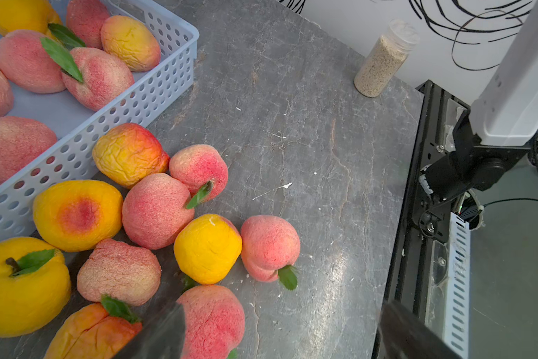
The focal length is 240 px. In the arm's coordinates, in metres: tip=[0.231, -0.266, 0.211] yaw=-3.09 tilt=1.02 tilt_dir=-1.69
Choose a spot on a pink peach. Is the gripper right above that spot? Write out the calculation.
Pink peach: at (211, 330)
Going straight down, the gripper lands at: (239, 318)
Error right in the image ≈ -0.024 m
Error up in the image ≈ -0.008 m
Image right, in the arm's axes = (cos(yaw), sin(yaw)) = (cos(-3.09), sin(-3.09)) = (-0.999, -0.052)
Image up, in the arm's axes = (-sin(yaw), cos(yaw)) = (0.052, -0.999)
Move = error right × image right + error up × image up = -0.024 × (-0.999, -0.052) + (-0.008) × (0.052, -0.999) = (0.024, 0.009) m
Goal = tip + move = (0.231, -0.266) + (0.024, 0.009) = (0.255, -0.257) m
Length of the move = √(0.024² + 0.009²) = 0.026 m
Lined up (within 0.02 m)? 0.026 ≥ 0.02, so no
